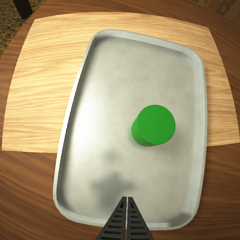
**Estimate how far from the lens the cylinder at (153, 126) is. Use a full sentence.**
From the lens, the cylinder at (153, 126) is about 165mm away.

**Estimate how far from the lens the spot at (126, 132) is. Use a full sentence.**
From the lens, the spot at (126, 132) is about 206mm away.

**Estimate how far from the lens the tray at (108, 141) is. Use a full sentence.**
From the lens, the tray at (108, 141) is about 202mm away.

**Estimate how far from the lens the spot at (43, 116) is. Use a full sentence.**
From the lens, the spot at (43, 116) is about 207mm away.

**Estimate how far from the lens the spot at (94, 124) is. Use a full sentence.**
From the lens, the spot at (94, 124) is about 206mm away.

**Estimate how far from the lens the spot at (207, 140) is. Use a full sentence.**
From the lens, the spot at (207, 140) is about 215mm away.

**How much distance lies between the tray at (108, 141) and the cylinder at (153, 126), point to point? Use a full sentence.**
distance from the tray at (108, 141) to the cylinder at (153, 126) is roughly 68mm

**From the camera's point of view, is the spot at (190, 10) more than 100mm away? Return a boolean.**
True

